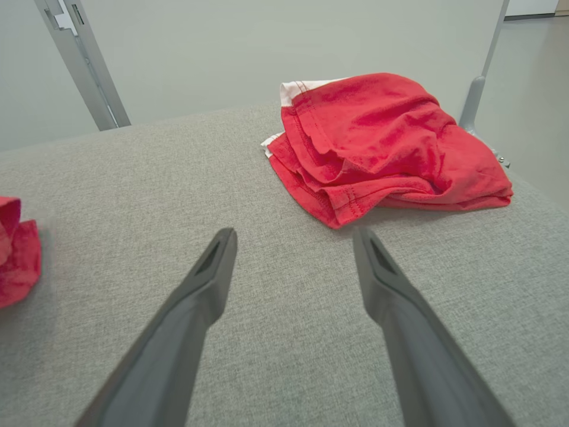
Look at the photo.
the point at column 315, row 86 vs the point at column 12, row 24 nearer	The point at column 315, row 86.
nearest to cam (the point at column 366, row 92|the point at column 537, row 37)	The point at column 366, row 92.
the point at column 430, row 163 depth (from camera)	8.6 inches.
